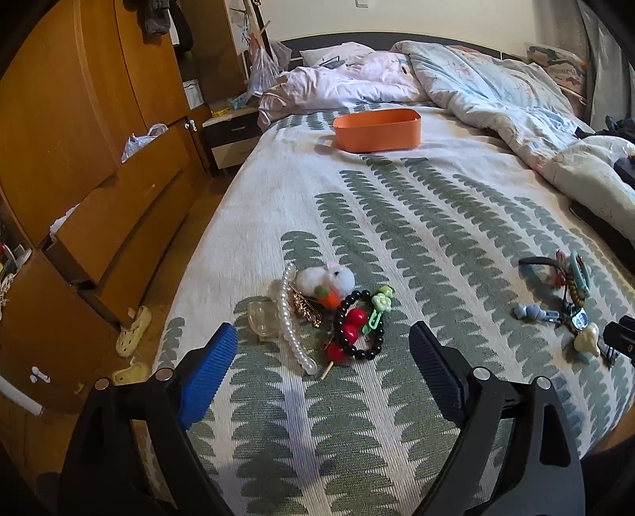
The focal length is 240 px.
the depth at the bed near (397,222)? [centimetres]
approx. 30.9 centimetres
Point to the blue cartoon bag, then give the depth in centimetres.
not in view
